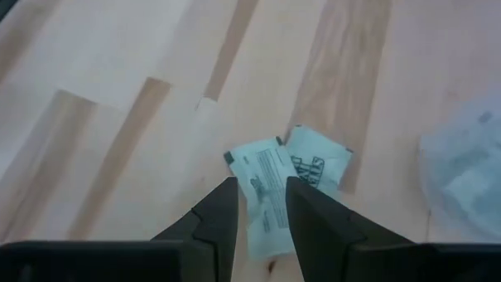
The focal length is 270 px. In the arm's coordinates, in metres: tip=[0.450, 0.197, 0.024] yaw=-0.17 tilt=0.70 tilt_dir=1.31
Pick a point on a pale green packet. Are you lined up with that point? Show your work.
Pale green packet: at (258, 160)
Going straight down, the gripper lands at: (253, 194)
Gap right in the image ≈ 0.003 m
Gap up in the image ≈ 0.020 m
Image right, in the arm's axes = (cos(yaw), sin(yaw)) = (cos(-0.17), sin(-0.17)) = (0.986, -0.169)
Image up, in the arm's axes = (-sin(yaw), cos(yaw)) = (0.169, 0.986)
Move = gap right * image right + gap up * image up = 0.003 * (0.986, -0.169) + 0.020 * (0.169, 0.986) = (0.006, 0.019) m
New position = tip + move = (0.450, 0.197) + (0.006, 0.019) = (0.456, 0.216) m
Distance to move = sqrt(0.006^2 + 0.019^2) = 0.01992 m
Lined up (within 0.02 m)? 0.01992 < 0.02, so yes
